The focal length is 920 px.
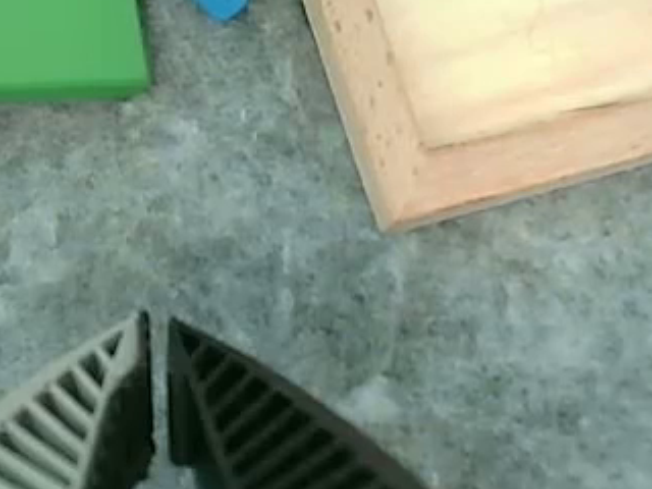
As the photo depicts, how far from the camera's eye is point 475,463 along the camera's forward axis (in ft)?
0.528

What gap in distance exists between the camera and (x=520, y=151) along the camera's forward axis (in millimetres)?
165

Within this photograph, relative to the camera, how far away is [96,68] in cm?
14.8

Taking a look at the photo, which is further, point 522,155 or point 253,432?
point 522,155

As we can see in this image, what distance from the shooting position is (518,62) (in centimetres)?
17.0

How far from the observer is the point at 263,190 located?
15.8 cm

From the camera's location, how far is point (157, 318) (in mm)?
152

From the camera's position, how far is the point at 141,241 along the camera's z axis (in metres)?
0.153

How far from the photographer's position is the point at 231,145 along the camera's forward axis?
0.519 feet

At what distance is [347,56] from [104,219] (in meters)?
0.050

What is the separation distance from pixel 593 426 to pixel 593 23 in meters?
0.072

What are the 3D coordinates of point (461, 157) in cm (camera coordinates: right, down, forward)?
(2.3, -1.5, 16.2)

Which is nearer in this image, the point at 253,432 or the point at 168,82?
the point at 253,432

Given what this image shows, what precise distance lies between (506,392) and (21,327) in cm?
8.2

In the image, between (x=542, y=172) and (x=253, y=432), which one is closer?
(x=253, y=432)

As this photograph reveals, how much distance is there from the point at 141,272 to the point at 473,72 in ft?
0.226

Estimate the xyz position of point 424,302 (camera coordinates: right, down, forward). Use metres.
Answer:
(0.017, 0.010, 0.162)

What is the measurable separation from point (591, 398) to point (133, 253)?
0.082 metres

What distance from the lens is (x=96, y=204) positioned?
152 millimetres

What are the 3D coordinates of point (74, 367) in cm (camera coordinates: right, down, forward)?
(-3.1, 1.5, 11.2)

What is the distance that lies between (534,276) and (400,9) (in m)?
0.053
